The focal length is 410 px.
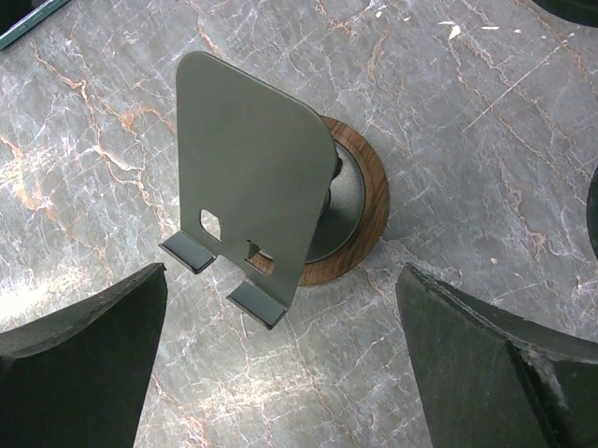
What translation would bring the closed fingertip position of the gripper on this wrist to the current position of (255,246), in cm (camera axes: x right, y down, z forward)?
(-1.2, -0.7, 2.5)

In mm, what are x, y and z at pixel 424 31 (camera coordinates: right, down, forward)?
(68, -105, 221)

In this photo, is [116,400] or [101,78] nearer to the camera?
[116,400]

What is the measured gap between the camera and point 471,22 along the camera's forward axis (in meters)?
0.216

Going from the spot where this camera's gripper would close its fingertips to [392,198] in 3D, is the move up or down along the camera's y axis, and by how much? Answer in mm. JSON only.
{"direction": "up", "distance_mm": 31}

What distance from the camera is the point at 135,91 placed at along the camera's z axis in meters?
0.255

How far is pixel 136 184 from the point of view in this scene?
0.808 ft

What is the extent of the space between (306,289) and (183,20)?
0.186 m

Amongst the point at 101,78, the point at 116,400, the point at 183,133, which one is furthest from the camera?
the point at 101,78

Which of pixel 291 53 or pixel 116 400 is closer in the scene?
pixel 116 400

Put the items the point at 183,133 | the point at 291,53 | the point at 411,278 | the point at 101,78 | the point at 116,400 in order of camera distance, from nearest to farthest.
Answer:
the point at 116,400 → the point at 411,278 → the point at 183,133 → the point at 291,53 → the point at 101,78

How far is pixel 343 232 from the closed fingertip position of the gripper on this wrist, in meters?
0.068

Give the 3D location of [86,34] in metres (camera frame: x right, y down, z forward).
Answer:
(-0.145, -0.129, 0.269)

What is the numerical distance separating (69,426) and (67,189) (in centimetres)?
21.5

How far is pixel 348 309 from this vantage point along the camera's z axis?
8.33 inches

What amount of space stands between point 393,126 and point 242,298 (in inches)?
4.75

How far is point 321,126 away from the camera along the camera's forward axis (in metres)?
0.118

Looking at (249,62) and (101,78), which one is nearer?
(249,62)

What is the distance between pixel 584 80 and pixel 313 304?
0.175 metres

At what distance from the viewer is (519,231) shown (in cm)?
20.0

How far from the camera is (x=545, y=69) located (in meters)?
0.206

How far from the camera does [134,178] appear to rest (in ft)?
0.811

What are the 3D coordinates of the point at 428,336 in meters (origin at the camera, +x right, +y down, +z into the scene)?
(0.038, 0.033, 0.118)

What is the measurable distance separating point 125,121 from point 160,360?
0.490ft

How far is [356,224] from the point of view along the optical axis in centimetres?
20.9

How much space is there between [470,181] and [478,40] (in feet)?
0.249

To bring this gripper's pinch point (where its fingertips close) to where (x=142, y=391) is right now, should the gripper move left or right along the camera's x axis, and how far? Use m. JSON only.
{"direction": "left", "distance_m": 0.041}
